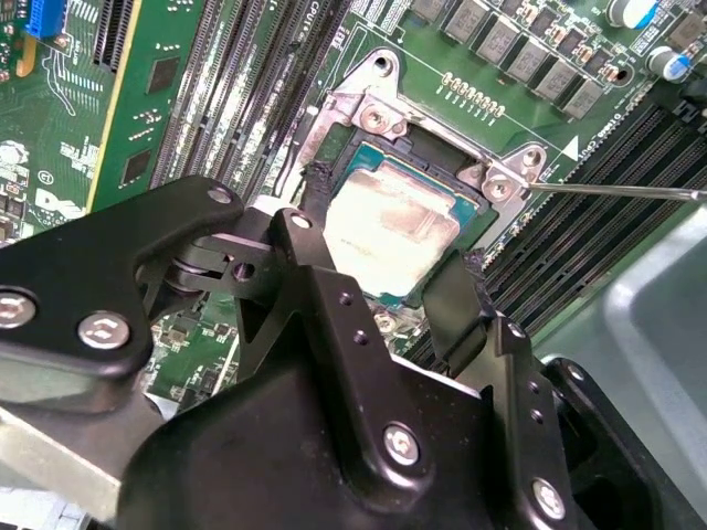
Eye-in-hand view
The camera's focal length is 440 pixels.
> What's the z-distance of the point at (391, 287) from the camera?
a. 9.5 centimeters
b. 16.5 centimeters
b. 16.5 centimeters
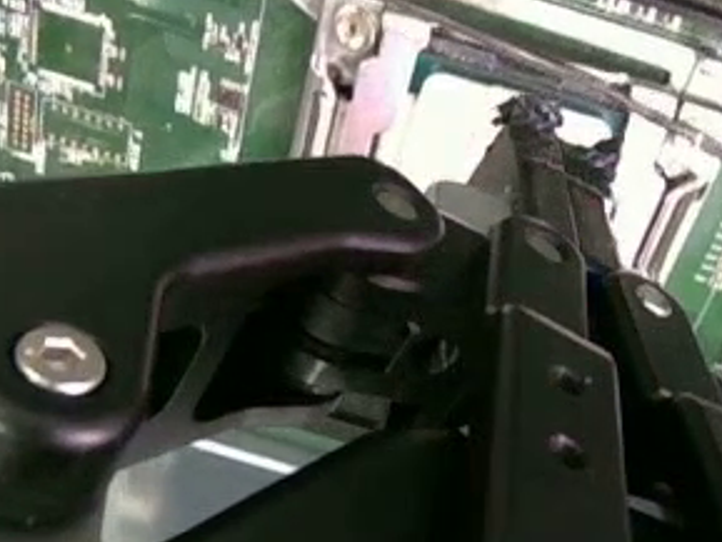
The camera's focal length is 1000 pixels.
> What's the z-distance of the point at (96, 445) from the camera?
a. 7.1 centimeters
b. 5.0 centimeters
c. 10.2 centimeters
a. 7.1 centimeters
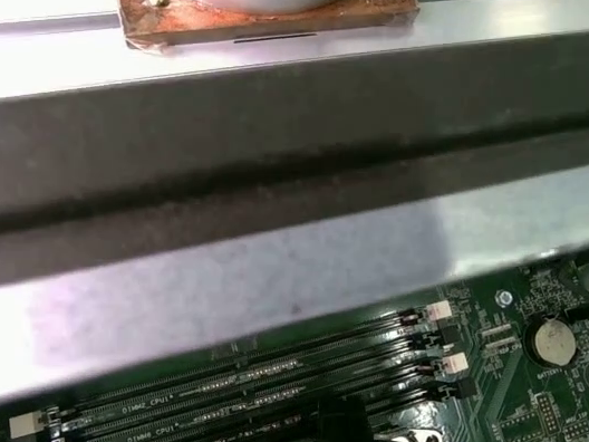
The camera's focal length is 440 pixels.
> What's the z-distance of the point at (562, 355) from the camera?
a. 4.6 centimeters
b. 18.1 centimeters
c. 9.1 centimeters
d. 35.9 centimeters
b. 18.1 centimeters
